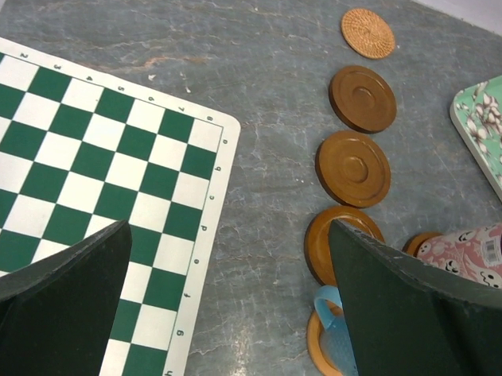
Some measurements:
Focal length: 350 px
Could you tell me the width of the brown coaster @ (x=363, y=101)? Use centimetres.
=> 10.8 centimeters
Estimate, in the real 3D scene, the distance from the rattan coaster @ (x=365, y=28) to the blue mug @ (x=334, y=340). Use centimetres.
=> 48.3 centimeters
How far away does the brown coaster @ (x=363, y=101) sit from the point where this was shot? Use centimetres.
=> 50.6 centimeters
